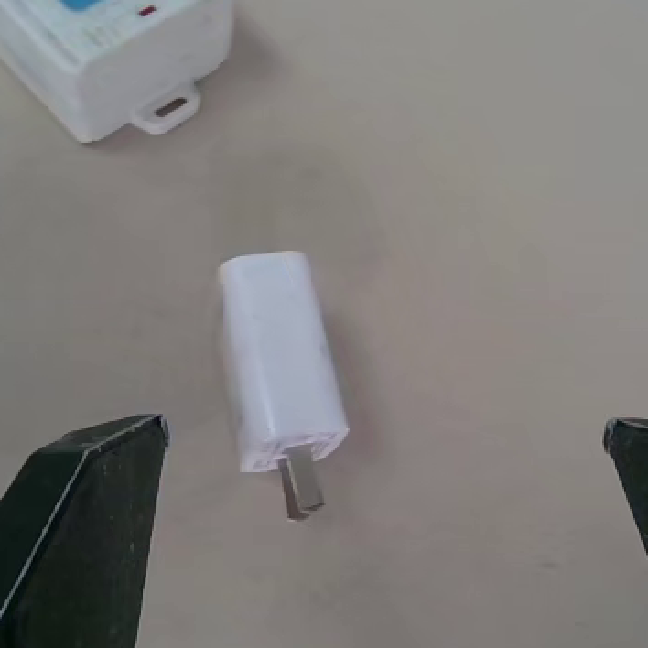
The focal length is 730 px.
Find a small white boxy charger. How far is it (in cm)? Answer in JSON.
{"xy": [286, 396], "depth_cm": 16.4}
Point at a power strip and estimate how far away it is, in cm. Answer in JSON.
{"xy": [107, 21], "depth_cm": 18.0}
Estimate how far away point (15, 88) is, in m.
0.21
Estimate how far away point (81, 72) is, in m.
0.18
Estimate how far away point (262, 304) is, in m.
0.17
